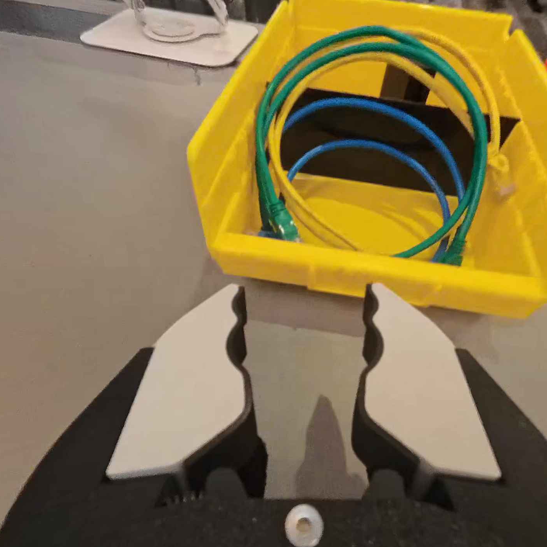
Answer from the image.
Question: does the spot at 73,359 sit closer to the lens than the spot at 402,474 does
Answer yes or no.
Answer: no

Question: At what distance from the camera does the spot at 303,421 appear (millimetres)?
Answer: 174 millimetres

Question: From this vantage point, how far off is the spot at 508,130 (millimetres)?
Answer: 240 millimetres

